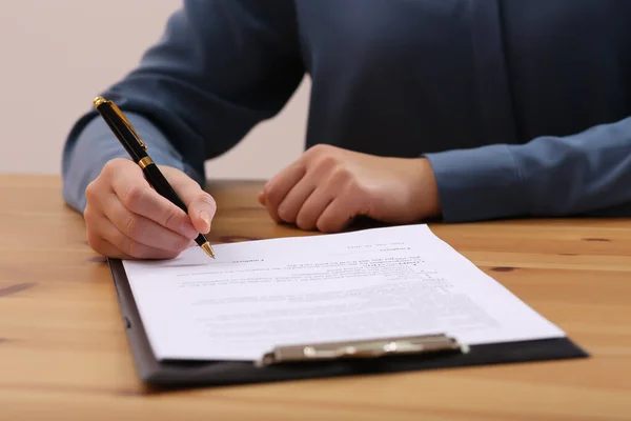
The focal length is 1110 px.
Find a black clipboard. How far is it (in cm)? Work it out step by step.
Position in the image: (314, 368)
Edges: (129, 347), (588, 356)
Apparent size = sqrt((588 - 129)^2 + (356 - 347)^2) = 459 px
Real size ≈ 21.3 cm
Depth = focal length * real size / apparent size = 1110 * 21.3 / 459 = 51.5 cm
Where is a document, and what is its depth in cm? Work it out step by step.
Position in the image: (322, 294)
Edges: (136, 297), (558, 328)
Apparent size = sqrt((558 - 136)^2 + (328 - 297)^2) = 423 px
Real size ≈ 22.3 cm
Depth = focal length * real size / apparent size = 1110 * 22.3 / 423 = 58.5 cm
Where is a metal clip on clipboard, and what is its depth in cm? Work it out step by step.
Position in the image: (361, 349)
Edges: (256, 362), (466, 345)
Apparent size = sqrt((466 - 256)^2 + (362 - 345)^2) = 211 px
Real size ≈ 9.8 cm
Depth = focal length * real size / apparent size = 1110 * 9.8 / 211 = 51.6 cm
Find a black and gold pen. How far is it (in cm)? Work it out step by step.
Position in the image: (142, 158)
Edges: (98, 97), (214, 257)
Apparent size = sqrt((214 - 98)^2 + (257 - 97)^2) = 198 px
Real size ≈ 12.4 cm
Depth = focal length * real size / apparent size = 1110 * 12.4 / 198 = 69.5 cm
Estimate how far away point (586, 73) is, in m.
0.953
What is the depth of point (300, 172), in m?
0.809
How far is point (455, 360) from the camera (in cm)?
52.0
